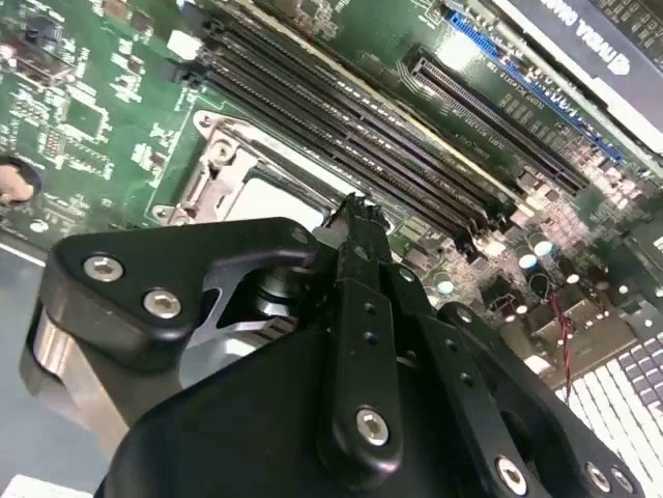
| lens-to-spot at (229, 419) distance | 6.1 cm |
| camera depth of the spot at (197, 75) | 15.0 cm |
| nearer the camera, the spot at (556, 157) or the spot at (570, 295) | the spot at (556, 157) |
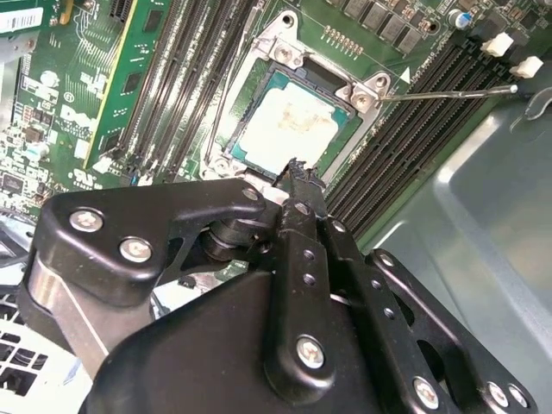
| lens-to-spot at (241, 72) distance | 17.1 cm |
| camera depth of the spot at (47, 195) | 21.4 cm |
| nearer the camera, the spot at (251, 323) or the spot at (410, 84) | the spot at (251, 323) |
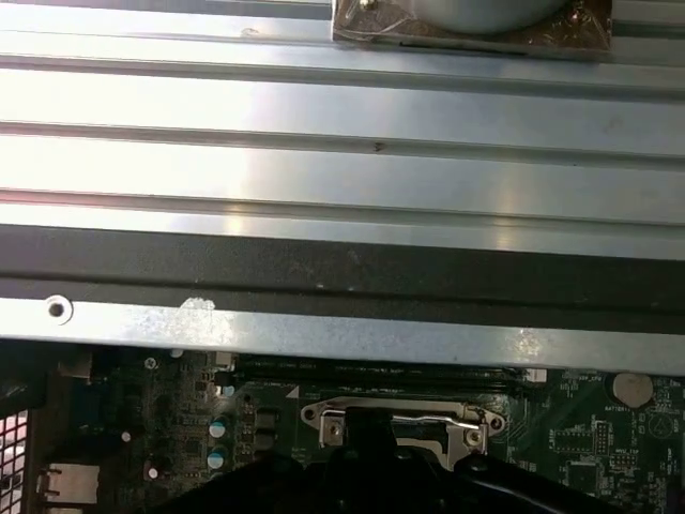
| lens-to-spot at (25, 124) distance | 24.2 cm |
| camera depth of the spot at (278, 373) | 21.4 cm |
